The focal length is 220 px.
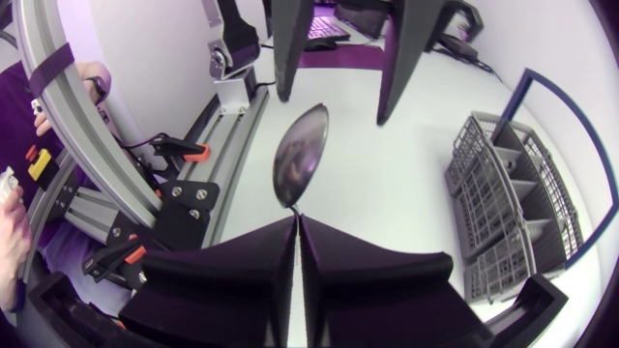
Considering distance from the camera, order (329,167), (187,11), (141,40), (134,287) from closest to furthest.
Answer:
1. (134,287)
2. (329,167)
3. (141,40)
4. (187,11)

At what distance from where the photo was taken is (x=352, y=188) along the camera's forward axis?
29.7 centimetres

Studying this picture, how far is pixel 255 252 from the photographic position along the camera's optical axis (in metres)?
0.054

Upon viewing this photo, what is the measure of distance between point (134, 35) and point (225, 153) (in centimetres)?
128.8

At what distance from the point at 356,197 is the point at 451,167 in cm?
16.0

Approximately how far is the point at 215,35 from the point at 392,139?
1.135 ft

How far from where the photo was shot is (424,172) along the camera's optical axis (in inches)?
12.01

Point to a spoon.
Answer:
[301,154]

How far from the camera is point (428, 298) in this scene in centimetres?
3.3

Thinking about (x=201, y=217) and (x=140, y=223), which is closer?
(x=140, y=223)

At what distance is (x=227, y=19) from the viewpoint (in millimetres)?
279

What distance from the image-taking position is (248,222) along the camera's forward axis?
27.0 centimetres

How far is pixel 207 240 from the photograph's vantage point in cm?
21.9

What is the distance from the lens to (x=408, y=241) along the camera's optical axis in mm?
235

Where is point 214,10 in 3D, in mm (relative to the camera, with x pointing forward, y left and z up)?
(259, 133, 235)

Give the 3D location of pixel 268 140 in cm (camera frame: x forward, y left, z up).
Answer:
(37.6, 5.6, 3.8)

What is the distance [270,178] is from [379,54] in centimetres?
60.3

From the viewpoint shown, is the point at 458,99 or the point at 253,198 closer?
the point at 253,198
